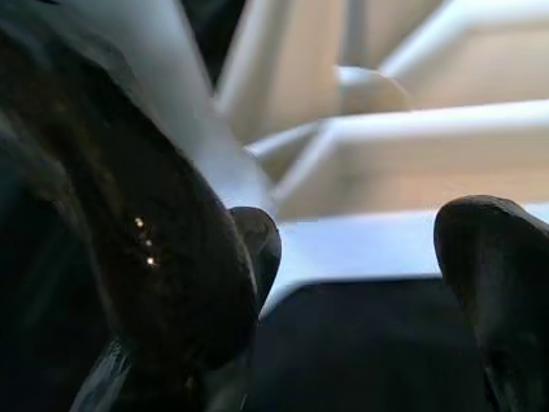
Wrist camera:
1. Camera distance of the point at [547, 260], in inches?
roughly 3 in
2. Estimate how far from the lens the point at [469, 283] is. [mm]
roughly 84 mm
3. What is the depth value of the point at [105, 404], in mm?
roughly 60 mm
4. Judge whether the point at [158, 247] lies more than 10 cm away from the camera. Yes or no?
no
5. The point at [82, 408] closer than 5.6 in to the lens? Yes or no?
yes
